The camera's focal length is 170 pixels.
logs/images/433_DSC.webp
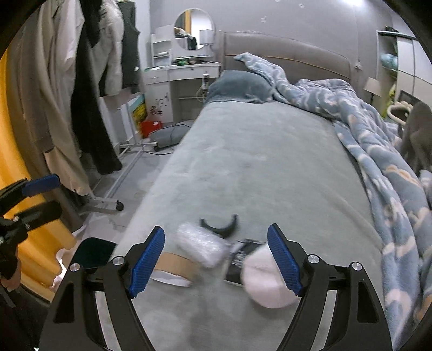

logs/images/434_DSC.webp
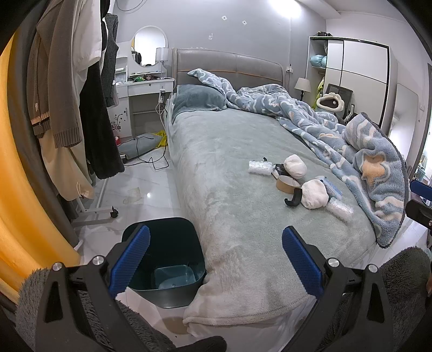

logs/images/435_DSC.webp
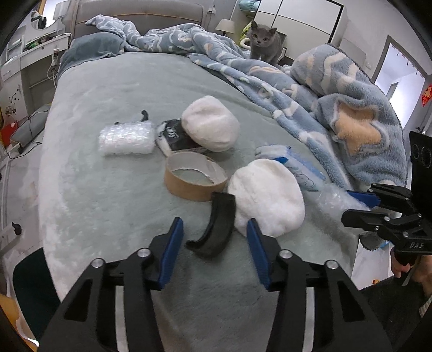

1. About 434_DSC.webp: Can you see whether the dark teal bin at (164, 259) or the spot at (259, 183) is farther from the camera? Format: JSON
{"estimate": "dark teal bin at (164, 259)"}
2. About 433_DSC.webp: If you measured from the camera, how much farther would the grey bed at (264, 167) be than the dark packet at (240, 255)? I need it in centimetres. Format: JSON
{"estimate_cm": 16.1}
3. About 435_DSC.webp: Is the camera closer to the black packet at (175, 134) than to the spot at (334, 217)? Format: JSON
{"estimate": false}
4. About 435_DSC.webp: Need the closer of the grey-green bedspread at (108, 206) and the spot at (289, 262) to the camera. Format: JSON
{"estimate": "spot at (289, 262)"}
